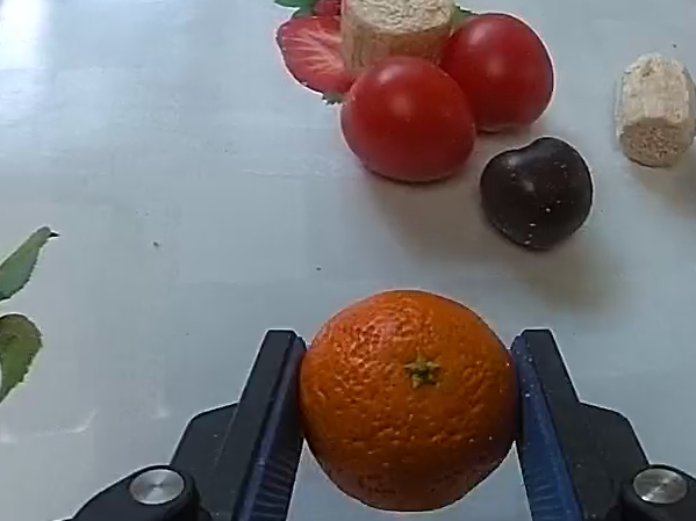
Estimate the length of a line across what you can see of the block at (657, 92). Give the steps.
True span ~ 3.4 cm
Endpoints: (657, 53), (657, 166)
Apparent span = 166 - 53 = 113 px
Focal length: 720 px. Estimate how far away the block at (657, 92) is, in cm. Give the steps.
Depth = focal length * true span / apparent span = 720 * 3.4 / 113 = 21.7 cm
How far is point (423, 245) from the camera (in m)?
0.181
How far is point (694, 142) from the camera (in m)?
0.221
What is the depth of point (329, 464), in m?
0.105
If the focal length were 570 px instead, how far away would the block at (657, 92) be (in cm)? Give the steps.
Depth = focal length * true span / apparent span = 570 * 3.4 / 113 = 17.2 cm
